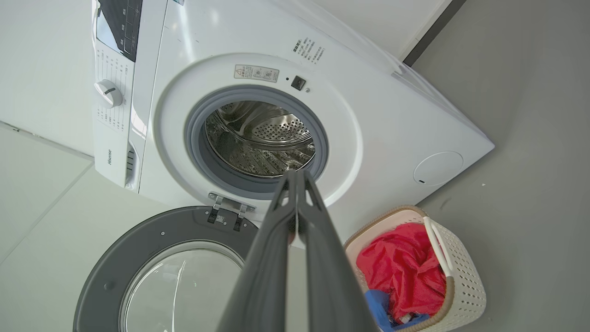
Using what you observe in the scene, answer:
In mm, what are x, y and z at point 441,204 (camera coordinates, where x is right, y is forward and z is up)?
(391, 590, -113)

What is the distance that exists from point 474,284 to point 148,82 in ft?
2.346

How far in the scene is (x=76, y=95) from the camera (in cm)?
106.1

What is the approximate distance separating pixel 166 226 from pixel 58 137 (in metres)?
1.263

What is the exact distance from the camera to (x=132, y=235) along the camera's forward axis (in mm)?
519

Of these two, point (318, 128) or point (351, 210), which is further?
point (351, 210)

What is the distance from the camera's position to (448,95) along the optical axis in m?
0.713

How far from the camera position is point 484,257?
455 millimetres

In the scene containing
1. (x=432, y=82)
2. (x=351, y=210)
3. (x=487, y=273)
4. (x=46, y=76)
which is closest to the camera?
(x=487, y=273)

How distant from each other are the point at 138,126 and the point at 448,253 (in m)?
0.669

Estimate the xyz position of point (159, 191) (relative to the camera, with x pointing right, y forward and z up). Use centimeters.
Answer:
(-37.1, 62.3, -8.2)

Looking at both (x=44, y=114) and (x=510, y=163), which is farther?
(x=44, y=114)

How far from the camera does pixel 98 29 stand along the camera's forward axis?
0.394 meters

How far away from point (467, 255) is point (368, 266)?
22.4 centimetres

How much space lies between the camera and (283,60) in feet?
1.320

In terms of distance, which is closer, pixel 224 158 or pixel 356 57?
pixel 356 57

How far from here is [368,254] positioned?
1.951 feet

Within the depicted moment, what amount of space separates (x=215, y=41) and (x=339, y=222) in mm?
556

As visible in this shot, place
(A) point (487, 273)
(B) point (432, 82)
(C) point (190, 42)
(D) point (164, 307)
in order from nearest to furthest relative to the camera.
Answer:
(C) point (190, 42) → (A) point (487, 273) → (D) point (164, 307) → (B) point (432, 82)

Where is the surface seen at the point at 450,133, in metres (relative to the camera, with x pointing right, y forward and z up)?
(0.331, 0.472, 0.059)

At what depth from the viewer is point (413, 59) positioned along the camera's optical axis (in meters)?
0.925

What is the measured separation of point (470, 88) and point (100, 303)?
1075mm

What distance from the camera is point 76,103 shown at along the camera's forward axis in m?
1.092
